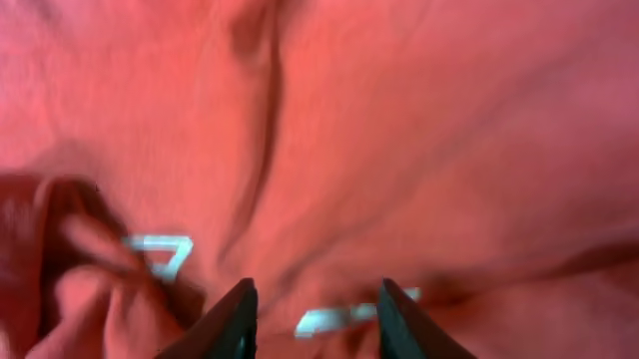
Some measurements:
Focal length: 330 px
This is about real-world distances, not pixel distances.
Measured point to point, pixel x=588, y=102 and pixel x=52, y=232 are 22.8 cm apart.
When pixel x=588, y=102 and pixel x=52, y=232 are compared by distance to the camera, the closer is pixel x=588, y=102.
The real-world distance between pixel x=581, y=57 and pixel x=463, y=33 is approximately 4.4 cm.
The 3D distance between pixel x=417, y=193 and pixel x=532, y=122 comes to 5.2 cm.
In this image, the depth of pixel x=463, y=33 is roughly 12.8 cm.
